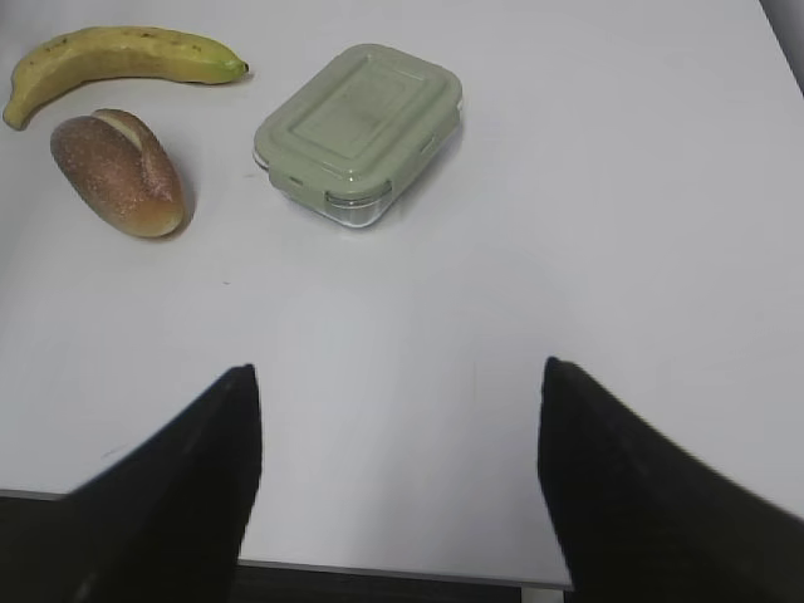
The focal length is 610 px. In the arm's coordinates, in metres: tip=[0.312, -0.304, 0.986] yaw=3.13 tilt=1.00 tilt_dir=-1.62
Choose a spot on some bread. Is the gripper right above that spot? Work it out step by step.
Bread: at (107, 151)
Going straight down, the gripper lands at: (362, 572)
Gap right in the picture ≈ -0.168 m
Gap up in the picture ≈ 0.241 m
Picture right, in the arm's axes = (cos(yaw), sin(yaw)) = (cos(3.13), sin(3.13)) = (-1.000, 0.012)
Picture up, in the arm's axes = (-sin(yaw), cos(yaw)) = (-0.012, -1.000)
Move = gap right × picture right + gap up × picture up = -0.168 × (-1.000, 0.012) + 0.241 × (-0.012, -1.000) = (0.165, -0.243) m
Goal = tip + move = (0.312, -0.304) + (0.165, -0.243) = (0.477, -0.547) m
Distance to move = √(0.165² + (-0.243)²) = 0.294 m
Lined up (within 0.02 m)? 0.294 ≥ 0.02, so no
